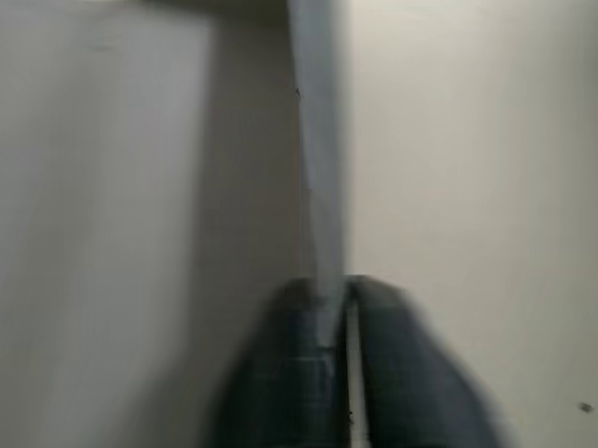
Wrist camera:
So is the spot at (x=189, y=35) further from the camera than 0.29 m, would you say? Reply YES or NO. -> NO
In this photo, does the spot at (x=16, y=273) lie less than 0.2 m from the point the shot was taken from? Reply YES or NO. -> YES
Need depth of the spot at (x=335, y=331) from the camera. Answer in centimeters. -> 7.7
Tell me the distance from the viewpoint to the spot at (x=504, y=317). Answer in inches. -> 4.6
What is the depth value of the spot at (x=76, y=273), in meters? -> 0.105
